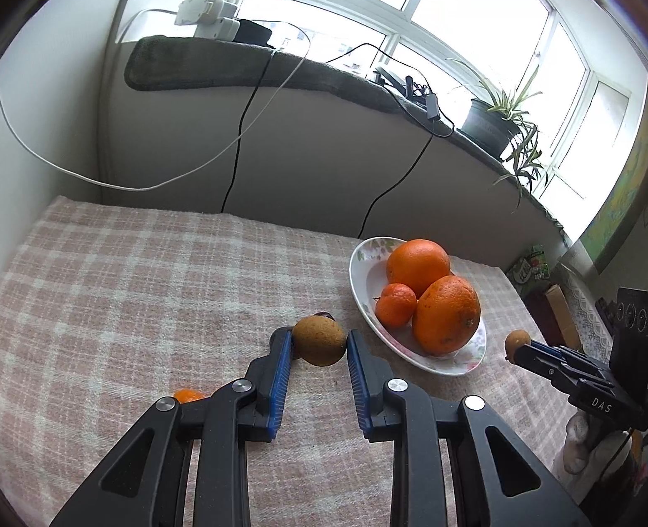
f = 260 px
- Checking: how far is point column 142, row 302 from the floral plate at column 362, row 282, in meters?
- Roughly 0.196 m.
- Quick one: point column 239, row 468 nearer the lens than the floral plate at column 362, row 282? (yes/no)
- Yes.
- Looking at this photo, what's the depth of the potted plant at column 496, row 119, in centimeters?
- Roughly 42.2 cm.
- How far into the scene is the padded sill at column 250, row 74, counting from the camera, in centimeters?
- Roughly 26.1 cm.
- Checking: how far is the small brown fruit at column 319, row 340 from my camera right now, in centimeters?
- Roughly 11.3 cm.
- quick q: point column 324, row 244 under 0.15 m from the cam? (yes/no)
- No.
